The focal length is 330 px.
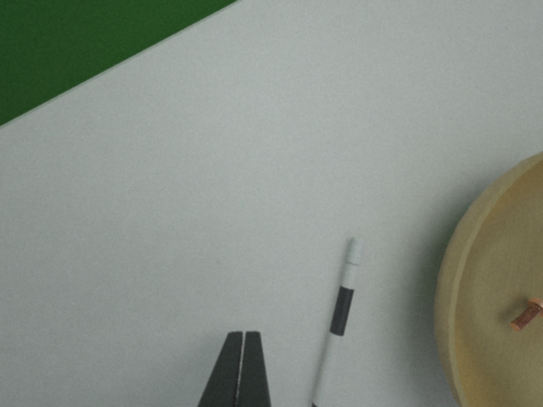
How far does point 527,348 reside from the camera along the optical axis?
0.675 ft

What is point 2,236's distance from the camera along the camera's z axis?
0.475ft

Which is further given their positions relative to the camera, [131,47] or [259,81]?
[131,47]

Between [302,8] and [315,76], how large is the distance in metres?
0.034

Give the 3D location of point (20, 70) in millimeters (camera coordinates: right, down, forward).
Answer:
(-464, -246, 617)

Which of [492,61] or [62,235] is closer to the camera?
[62,235]

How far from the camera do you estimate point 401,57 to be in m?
0.184

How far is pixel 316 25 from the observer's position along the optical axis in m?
0.173

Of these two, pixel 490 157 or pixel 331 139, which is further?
pixel 490 157

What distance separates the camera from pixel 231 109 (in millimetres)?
165

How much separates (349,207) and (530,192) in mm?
110

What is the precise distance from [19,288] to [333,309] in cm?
15.0

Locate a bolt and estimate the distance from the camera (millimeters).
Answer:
[529, 314], 197 millimeters

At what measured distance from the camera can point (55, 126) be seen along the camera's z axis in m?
0.148

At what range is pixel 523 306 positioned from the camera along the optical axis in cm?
20.4

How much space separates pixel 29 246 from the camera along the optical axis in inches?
5.80

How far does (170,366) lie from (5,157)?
12.1cm

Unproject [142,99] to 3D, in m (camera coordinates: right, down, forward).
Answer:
(-0.060, -0.048, 0.155)
